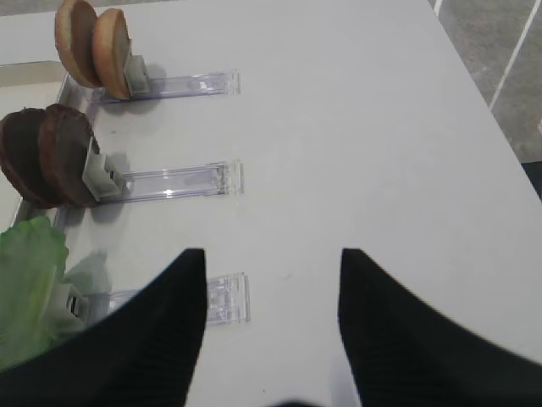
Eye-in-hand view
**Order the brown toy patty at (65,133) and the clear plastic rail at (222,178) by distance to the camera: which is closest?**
The brown toy patty

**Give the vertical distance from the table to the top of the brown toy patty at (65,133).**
9.4 centimeters

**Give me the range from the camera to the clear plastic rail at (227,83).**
50.2 centimeters

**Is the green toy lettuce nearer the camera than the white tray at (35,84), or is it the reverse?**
The green toy lettuce

